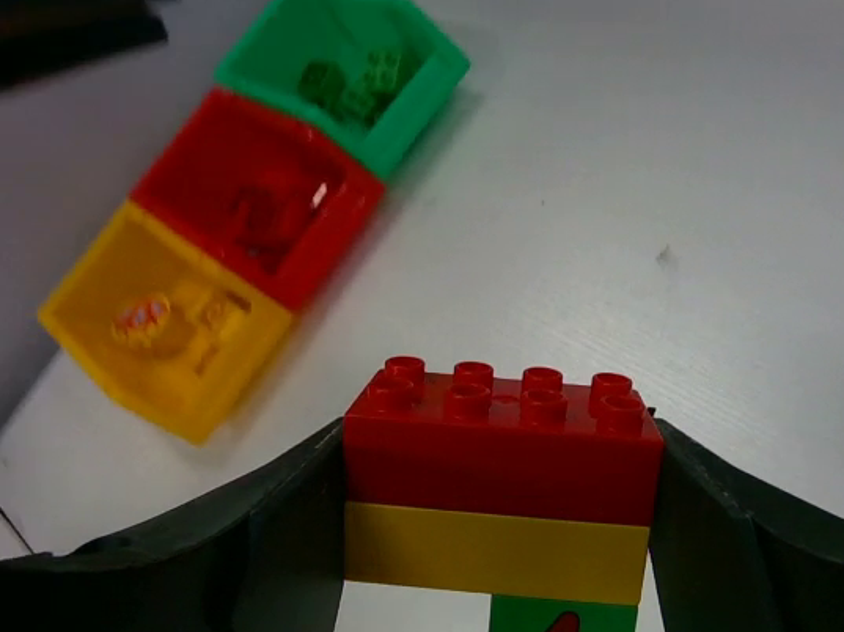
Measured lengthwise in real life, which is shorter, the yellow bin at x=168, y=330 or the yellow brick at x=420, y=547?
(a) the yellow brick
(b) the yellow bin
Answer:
(a) the yellow brick
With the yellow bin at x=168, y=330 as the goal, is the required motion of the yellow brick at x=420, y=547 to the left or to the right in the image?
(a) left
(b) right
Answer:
(a) left
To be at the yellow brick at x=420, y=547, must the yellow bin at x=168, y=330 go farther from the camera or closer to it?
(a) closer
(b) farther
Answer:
(a) closer
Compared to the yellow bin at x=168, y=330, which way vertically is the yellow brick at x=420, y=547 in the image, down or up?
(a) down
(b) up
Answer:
(a) down
